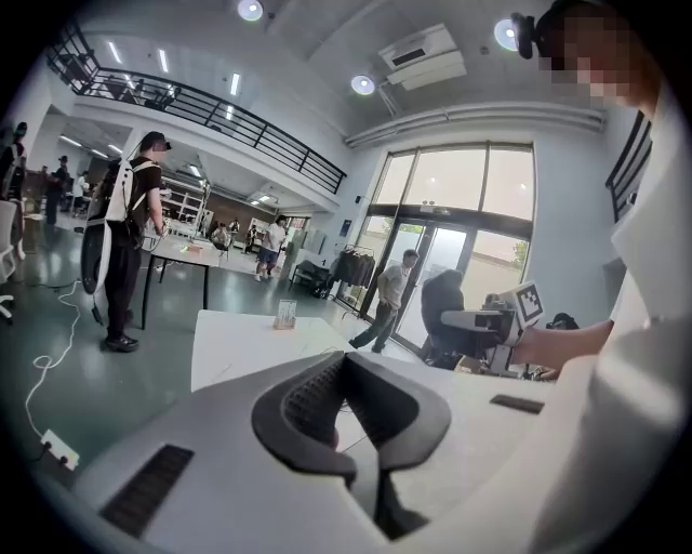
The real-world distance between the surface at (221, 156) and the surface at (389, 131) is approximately 3.94 meters.
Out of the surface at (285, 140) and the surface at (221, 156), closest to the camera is the surface at (221, 156).
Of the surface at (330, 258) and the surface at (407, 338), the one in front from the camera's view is the surface at (407, 338).
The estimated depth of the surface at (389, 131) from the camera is 3.25 meters.
